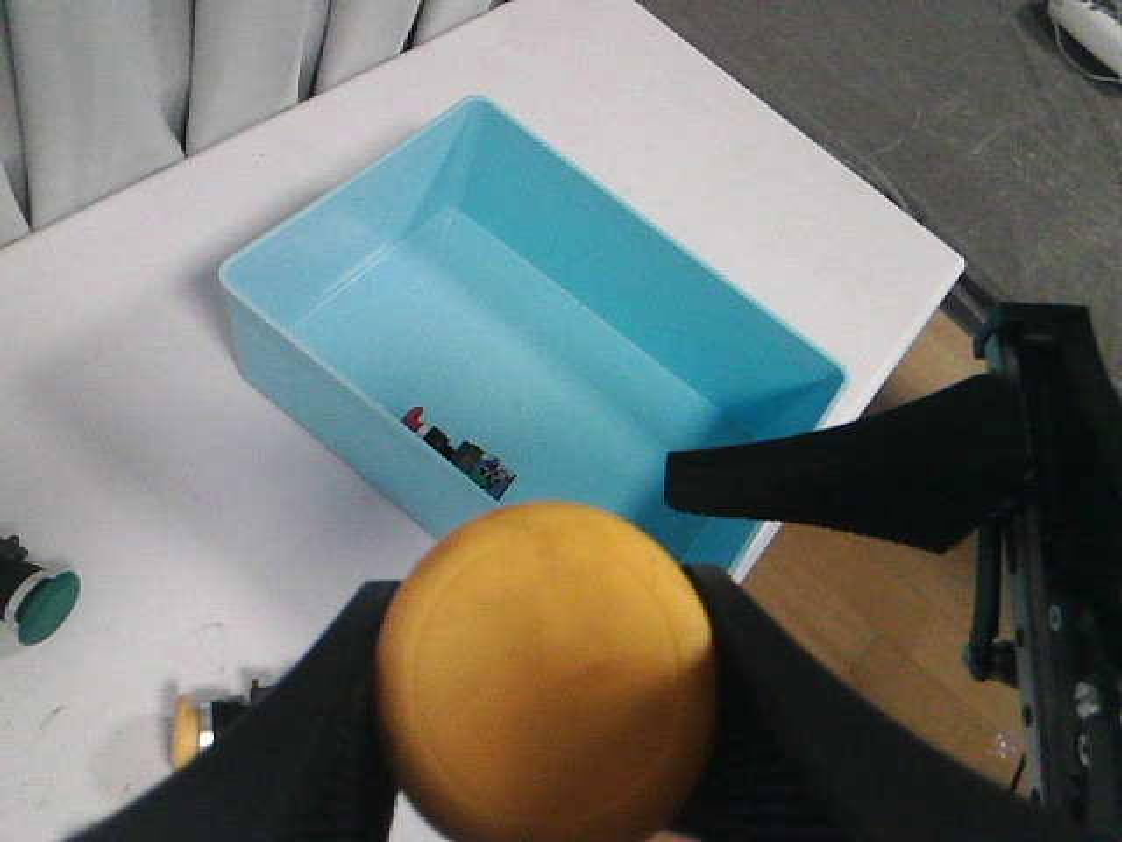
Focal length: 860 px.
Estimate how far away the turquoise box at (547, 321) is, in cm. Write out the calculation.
Real span ~ 24.7 cm
Edges: (406, 509), (631, 211)
Span in pixels = sqrt((631 - 406)**2 + (509 - 211)**2) = 373 px
Distance from the camera = focal length * real span / span in pixels = 860 * 24.7 / 373 = 56.9 cm
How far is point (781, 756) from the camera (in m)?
0.08
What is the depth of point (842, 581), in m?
1.42
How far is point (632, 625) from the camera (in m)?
0.09
